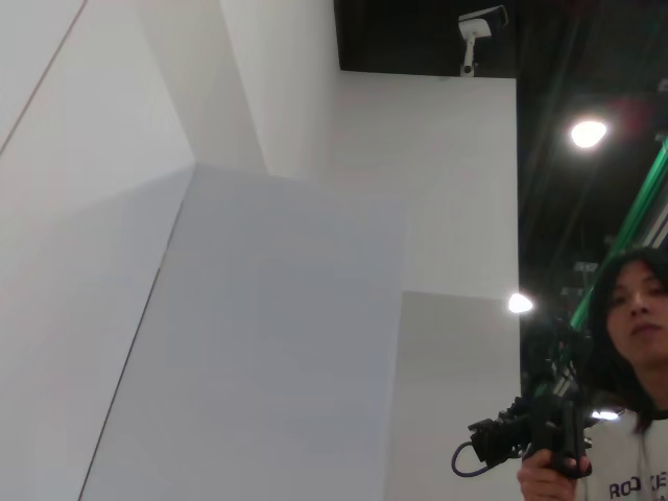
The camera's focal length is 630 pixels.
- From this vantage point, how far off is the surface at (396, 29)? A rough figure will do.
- 265cm
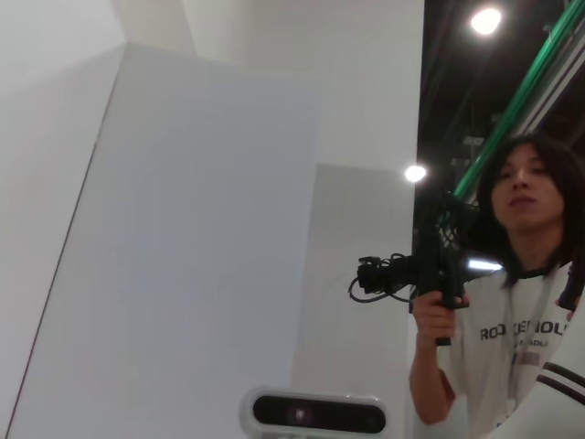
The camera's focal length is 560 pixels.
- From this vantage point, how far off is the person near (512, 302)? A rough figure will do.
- 107cm
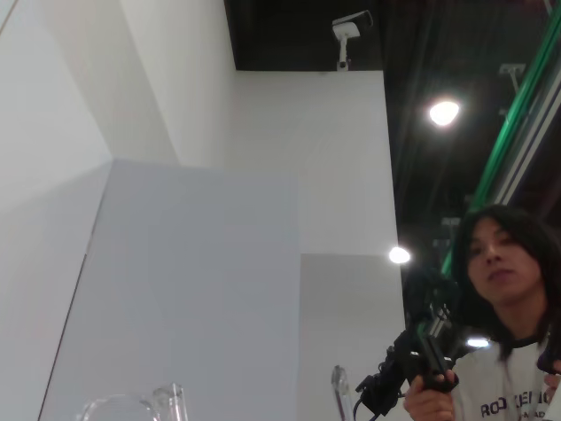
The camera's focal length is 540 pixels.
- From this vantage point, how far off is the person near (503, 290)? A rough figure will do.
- 106cm
